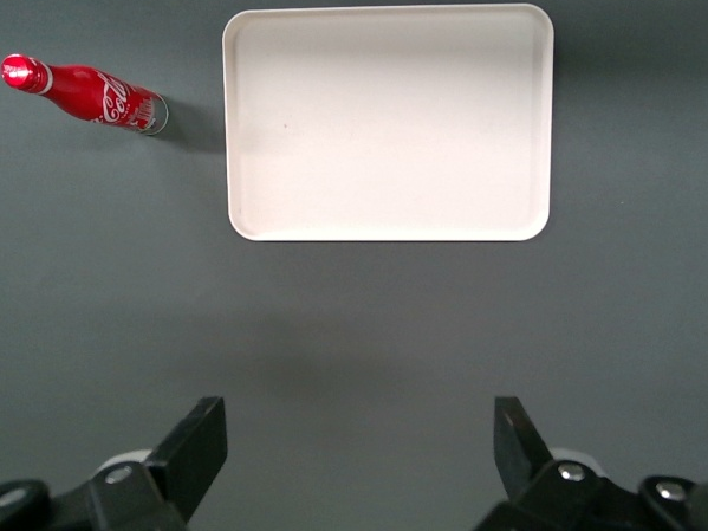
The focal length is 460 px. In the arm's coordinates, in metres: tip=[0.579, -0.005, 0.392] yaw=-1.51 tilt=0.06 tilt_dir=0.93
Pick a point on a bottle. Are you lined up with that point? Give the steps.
Bottle: at (89, 94)
Going straight down, the gripper lands at: (393, 263)
Error right in the picture ≈ -0.283 m
Error up in the picture ≈ 0.183 m
Picture right, in the arm's axes = (cos(yaw), sin(yaw)) = (cos(-1.51), sin(-1.51)) = (0.061, -0.998)
Picture up, in the arm's axes = (-sin(yaw), cos(yaw)) = (0.998, 0.061)
Move = error right * picture right + error up * picture up = -0.283 * (0.061, -0.998) + 0.183 * (0.998, 0.061) = (0.165, 0.294) m
Goal = tip + move = (0.579, -0.005) + (0.165, 0.294) = (0.744, 0.289) m
Length of the move = sqrt(0.165^2 + 0.294^2) = 0.337 m
Lined up (within 0.02 m)? 0.337 >= 0.02, so no
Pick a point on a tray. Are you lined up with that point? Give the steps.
Tray: at (388, 124)
Going straight down, the gripper lands at: (393, 263)
Error right in the picture ≈ -0.003 m
Error up in the picture ≈ 0.163 m
Picture right, in the arm's axes = (cos(yaw), sin(yaw)) = (cos(-1.51), sin(-1.51)) = (0.061, -0.998)
Picture up, in the arm's axes = (-sin(yaw), cos(yaw)) = (0.998, 0.061)
Move = error right * picture right + error up * picture up = -0.003 * (0.061, -0.998) + 0.163 * (0.998, 0.061) = (0.162, 0.013) m
Goal = tip + move = (0.579, -0.005) + (0.162, 0.013) = (0.741, 0.008) m
Length of the move = sqrt(0.162^2 + 0.013^2) = 0.163 m
Lined up (within 0.02 m)? 0.163 >= 0.02, so no
